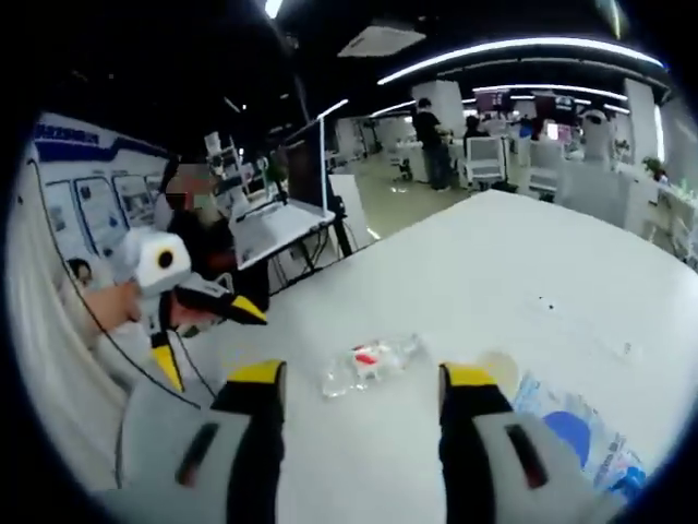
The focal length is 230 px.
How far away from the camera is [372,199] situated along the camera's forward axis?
3.83 metres

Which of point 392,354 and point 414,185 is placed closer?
point 392,354

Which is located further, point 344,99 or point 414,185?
point 344,99

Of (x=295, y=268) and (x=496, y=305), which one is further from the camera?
(x=295, y=268)

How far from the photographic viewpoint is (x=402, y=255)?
0.60 meters

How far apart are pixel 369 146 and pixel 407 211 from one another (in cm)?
324.4

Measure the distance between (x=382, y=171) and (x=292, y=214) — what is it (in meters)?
5.03

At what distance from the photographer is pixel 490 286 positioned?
41.1 centimetres

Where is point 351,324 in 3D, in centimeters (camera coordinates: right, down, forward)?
(-1.6, 11.6, 43.3)

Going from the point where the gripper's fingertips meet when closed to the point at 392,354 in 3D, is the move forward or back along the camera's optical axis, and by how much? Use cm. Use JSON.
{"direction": "forward", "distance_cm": 16.6}

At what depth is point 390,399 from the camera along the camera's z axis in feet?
0.92

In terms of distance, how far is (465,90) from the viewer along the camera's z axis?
3.93 m

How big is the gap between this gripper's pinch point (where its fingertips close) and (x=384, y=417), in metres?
0.20

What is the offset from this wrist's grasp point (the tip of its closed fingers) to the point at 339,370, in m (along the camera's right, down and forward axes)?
(-0.039, 0.093, 0.170)

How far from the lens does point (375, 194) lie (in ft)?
13.23

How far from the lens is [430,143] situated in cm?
304.0

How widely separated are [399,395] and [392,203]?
10.837 ft

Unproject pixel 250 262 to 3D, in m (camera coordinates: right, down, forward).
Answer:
(-0.244, -0.005, 0.470)

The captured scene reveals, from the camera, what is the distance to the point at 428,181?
3.83 meters

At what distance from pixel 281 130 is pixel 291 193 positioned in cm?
479.9

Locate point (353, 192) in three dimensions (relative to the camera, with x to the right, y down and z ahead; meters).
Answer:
(-0.053, -0.645, 1.978)

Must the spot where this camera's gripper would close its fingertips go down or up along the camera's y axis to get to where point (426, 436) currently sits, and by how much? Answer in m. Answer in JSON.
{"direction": "down", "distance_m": 0.159}

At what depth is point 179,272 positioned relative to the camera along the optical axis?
0.21 metres

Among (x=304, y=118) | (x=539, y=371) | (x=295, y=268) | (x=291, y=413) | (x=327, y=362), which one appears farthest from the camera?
(x=295, y=268)

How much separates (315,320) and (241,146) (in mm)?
5104

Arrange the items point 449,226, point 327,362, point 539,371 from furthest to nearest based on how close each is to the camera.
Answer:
point 449,226 > point 327,362 > point 539,371

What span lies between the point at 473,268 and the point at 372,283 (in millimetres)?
239
